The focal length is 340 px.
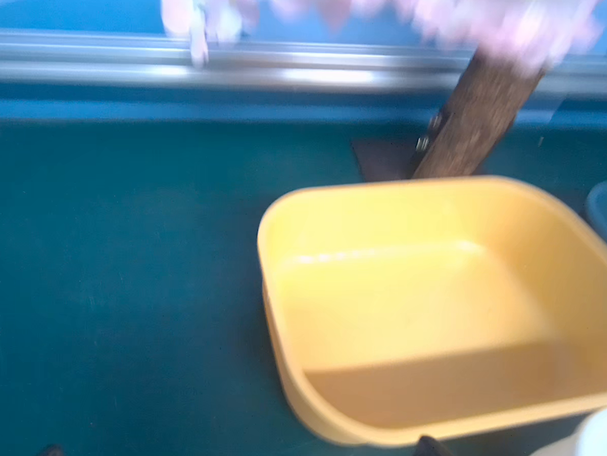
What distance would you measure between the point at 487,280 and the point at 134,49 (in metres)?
0.37

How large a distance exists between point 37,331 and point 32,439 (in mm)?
69

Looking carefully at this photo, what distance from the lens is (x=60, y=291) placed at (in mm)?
232

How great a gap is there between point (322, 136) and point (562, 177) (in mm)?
279

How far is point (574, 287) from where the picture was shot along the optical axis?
0.28 m

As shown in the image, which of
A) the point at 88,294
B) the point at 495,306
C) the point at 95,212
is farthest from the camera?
the point at 495,306

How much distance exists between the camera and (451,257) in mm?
335

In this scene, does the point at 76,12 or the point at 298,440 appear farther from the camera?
the point at 76,12

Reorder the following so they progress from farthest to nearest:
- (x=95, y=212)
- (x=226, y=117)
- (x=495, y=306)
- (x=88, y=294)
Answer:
(x=226, y=117), (x=495, y=306), (x=95, y=212), (x=88, y=294)

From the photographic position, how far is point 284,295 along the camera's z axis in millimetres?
266

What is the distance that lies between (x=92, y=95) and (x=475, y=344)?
1.401ft

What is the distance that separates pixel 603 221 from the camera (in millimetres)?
340

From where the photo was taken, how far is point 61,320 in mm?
220

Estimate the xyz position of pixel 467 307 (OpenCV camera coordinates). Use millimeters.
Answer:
(128, 61, 303)

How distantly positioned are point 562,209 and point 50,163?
44.5 centimetres

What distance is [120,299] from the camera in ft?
0.79

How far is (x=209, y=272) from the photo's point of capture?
27.0 cm

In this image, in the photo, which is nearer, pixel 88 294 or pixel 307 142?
pixel 88 294

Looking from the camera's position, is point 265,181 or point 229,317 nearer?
point 229,317

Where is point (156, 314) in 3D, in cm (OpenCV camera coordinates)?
(-11.0, 6.1, 23.9)

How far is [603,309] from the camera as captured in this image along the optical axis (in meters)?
0.27

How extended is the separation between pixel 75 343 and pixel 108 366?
0.101ft

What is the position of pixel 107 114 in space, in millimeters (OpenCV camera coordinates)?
(-226, -122, 370)
